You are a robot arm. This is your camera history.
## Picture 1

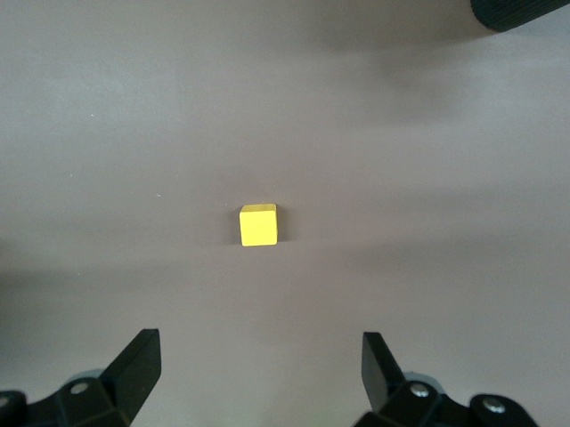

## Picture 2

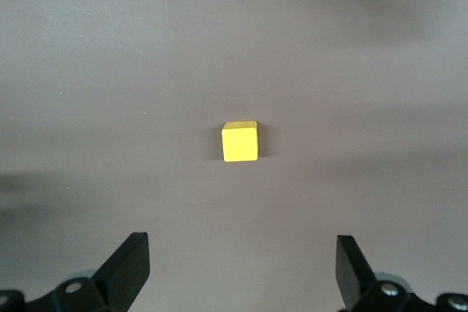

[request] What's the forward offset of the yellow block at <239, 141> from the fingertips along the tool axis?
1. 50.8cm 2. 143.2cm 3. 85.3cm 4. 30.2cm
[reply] 4
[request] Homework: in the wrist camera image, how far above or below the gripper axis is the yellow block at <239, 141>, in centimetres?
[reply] Up by 0.4cm.
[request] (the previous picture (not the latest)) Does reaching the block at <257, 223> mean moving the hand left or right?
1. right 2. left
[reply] 2
